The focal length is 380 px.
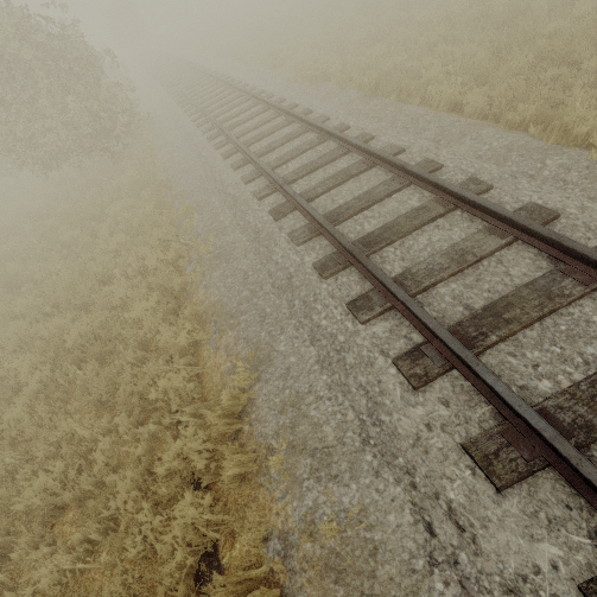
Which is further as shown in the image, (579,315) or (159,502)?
(159,502)

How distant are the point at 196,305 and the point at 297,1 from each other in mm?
29794

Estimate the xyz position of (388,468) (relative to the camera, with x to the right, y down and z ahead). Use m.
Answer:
(0.75, 1.43, 3.16)

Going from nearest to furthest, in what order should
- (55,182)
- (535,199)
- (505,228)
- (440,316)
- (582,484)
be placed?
(582,484)
(440,316)
(505,228)
(535,199)
(55,182)

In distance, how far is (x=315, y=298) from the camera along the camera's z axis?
15.7ft

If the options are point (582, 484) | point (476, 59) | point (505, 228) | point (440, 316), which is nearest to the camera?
point (582, 484)

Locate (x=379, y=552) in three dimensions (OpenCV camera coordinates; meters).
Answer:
(0.59, 1.89, 2.75)

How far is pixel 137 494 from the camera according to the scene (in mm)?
3803

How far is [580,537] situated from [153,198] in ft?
32.8

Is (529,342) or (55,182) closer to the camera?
(529,342)

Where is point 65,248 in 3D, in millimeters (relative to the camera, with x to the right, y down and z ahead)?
(-6559, -1383, 10470)

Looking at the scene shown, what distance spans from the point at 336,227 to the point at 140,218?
5.47 meters

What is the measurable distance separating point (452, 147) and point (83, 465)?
23.6 ft

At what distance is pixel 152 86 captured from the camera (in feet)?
77.6

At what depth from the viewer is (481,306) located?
12.7 feet

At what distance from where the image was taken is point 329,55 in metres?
13.6

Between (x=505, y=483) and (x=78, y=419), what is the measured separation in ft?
18.7

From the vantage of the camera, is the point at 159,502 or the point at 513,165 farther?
the point at 513,165

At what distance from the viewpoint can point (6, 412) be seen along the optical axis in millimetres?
5395

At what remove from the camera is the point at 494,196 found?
198 inches

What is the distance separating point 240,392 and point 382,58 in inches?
469

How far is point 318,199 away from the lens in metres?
6.50

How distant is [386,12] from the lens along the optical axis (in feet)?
50.8
